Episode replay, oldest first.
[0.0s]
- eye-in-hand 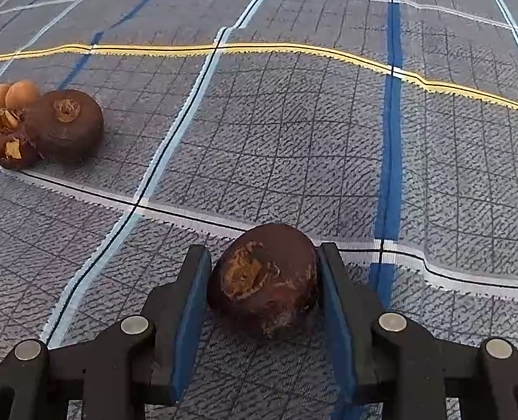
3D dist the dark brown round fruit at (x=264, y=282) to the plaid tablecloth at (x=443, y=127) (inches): 4.8
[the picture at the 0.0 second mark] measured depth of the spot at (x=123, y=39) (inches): 9.4
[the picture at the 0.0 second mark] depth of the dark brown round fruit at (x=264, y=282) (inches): 4.2
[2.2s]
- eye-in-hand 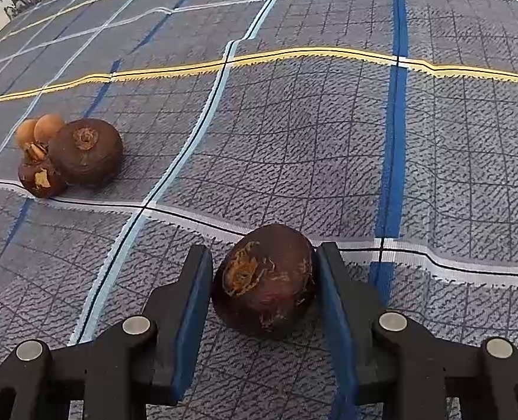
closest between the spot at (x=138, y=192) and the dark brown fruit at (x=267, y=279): dark brown fruit at (x=267, y=279)
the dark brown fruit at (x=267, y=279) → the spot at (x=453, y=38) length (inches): 7.2
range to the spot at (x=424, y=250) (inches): 4.8
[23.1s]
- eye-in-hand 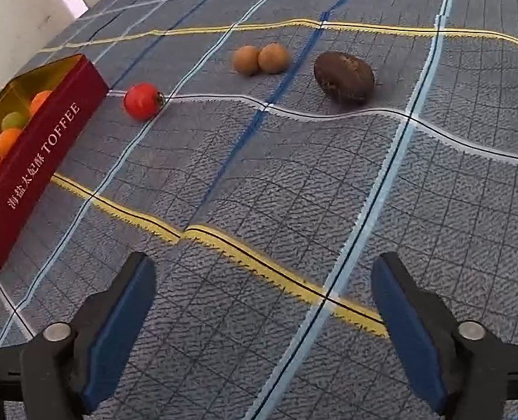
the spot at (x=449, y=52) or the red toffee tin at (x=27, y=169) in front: spot at (x=449, y=52)
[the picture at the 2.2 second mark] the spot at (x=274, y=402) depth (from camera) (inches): 4.3
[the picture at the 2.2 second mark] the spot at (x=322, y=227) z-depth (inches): 5.5
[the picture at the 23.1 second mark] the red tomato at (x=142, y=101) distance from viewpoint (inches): 11.0
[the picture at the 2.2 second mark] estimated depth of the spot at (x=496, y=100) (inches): 5.8
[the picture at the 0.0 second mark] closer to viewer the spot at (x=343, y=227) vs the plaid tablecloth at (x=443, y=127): spot at (x=343, y=227)
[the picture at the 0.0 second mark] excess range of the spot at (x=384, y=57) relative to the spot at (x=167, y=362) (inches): 4.8
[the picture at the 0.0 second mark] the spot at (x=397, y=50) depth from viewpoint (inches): 7.8
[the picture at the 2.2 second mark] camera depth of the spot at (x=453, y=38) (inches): 7.1
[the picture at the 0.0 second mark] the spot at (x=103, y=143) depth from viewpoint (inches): 6.9
